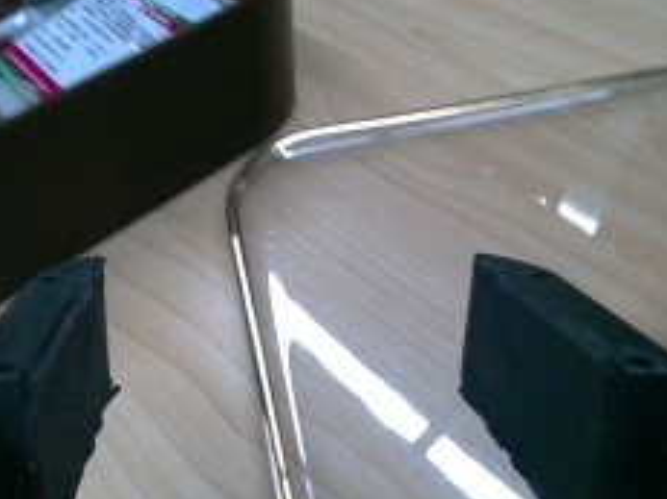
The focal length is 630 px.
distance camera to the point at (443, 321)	7.9 in
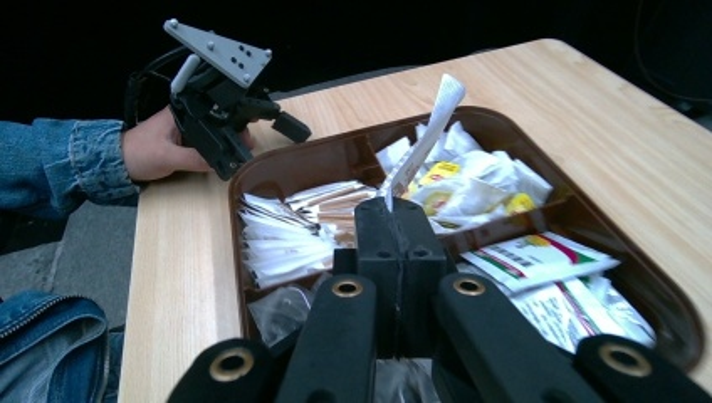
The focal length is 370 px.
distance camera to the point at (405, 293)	3.1 in
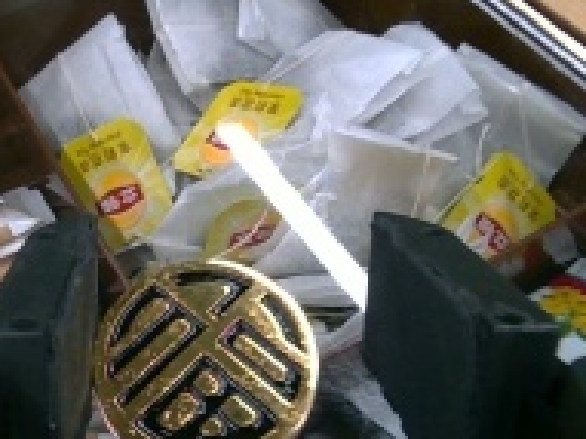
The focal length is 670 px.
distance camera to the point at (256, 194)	6.0 in
